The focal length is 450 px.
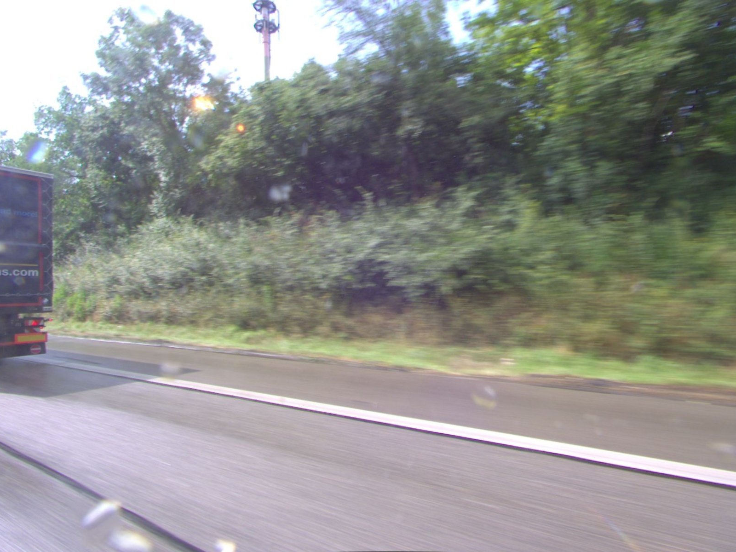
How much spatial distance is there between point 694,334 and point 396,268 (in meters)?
8.08

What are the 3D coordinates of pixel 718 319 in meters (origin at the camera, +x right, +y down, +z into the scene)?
(6.76, 0.79, 8.37)

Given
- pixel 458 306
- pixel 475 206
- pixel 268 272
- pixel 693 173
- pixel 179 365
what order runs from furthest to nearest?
pixel 268 272, pixel 475 206, pixel 693 173, pixel 458 306, pixel 179 365

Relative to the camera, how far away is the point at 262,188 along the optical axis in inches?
897

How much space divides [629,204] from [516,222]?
3757mm

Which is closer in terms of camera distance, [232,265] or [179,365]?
[179,365]

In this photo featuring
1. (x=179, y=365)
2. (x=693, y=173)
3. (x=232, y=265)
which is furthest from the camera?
(x=232, y=265)

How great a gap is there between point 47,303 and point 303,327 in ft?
21.6

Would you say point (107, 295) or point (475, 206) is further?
point (107, 295)

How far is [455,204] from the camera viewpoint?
15.9 m

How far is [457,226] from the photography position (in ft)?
41.0

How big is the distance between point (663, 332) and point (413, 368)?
16.5 ft

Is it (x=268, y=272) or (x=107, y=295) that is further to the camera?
(x=107, y=295)

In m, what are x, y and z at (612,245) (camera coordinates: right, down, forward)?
(5.87, -0.70, 10.59)

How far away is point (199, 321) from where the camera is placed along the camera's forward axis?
17.5 m

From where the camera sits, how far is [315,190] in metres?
22.3

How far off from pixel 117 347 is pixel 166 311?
6.36 metres

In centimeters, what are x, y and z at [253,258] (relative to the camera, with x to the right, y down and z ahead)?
(-421, -60, 1689)

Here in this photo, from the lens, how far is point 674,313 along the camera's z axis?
844cm

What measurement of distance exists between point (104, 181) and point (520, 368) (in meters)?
28.0

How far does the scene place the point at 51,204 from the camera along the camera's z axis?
9.99 meters

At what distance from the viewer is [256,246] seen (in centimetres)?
1739

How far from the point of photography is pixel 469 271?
462 inches
